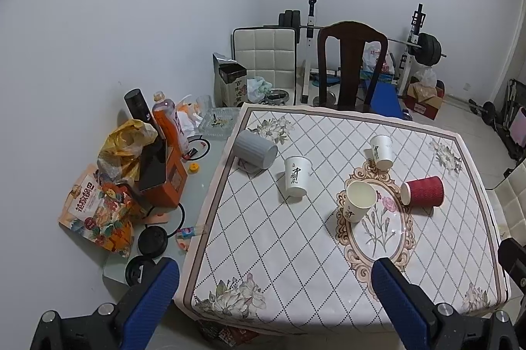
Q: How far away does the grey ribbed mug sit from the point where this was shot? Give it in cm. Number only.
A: 62.4
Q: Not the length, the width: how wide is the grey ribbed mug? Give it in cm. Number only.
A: 7.7
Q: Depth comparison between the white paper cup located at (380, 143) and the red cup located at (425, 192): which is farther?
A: white paper cup
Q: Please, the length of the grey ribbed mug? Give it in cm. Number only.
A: 12.3
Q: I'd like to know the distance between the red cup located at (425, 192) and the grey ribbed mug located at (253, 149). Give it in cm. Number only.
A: 47.4
